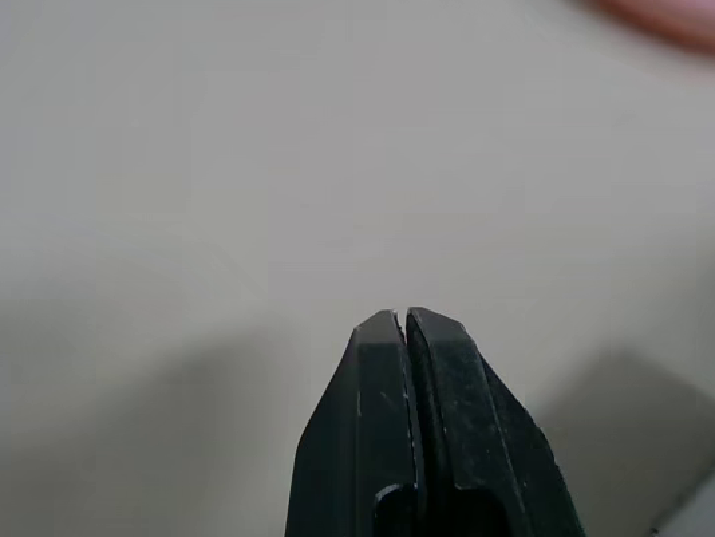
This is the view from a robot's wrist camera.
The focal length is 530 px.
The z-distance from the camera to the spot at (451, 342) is 7.7cm.
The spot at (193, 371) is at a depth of 14.0cm.
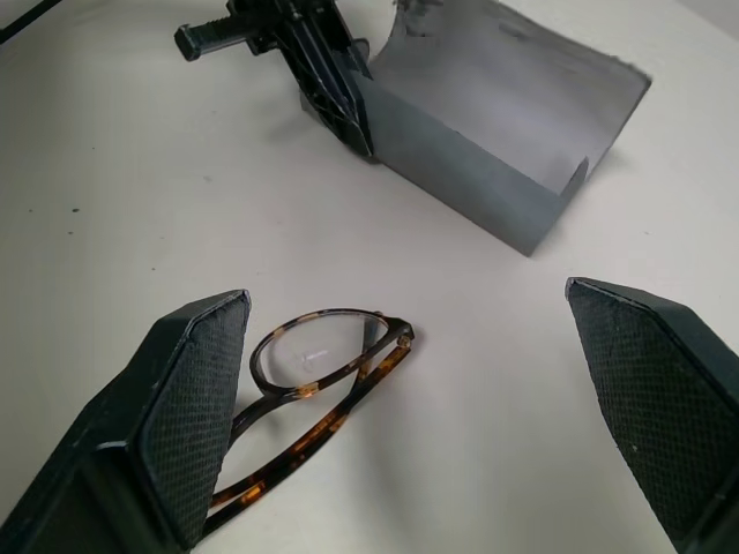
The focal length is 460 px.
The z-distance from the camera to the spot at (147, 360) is 6.6cm.
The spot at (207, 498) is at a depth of 7.5cm.
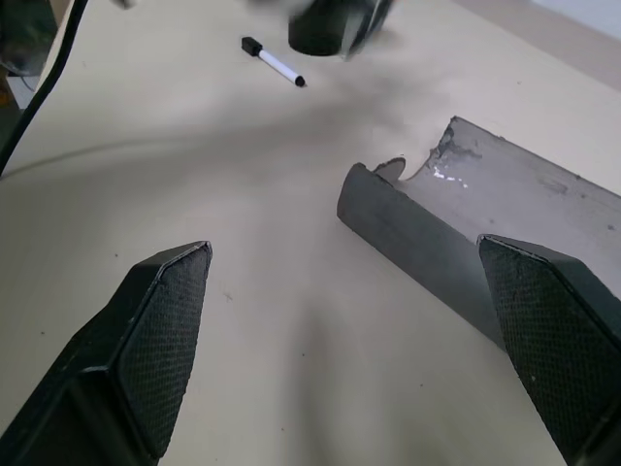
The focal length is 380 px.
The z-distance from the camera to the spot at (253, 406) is 14.7cm.
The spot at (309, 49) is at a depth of 39.8cm.
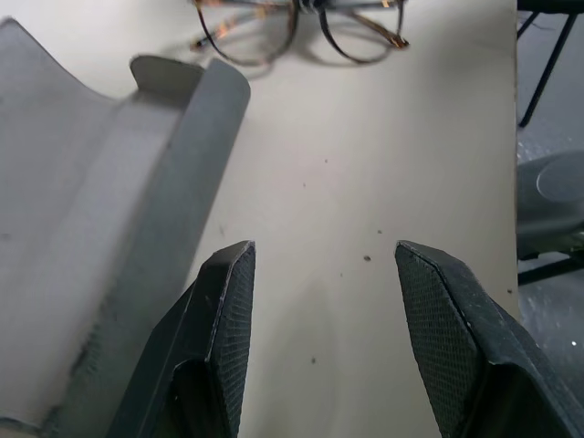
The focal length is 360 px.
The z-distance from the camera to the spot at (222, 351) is 6.6cm.
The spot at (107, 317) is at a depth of 9.6cm.
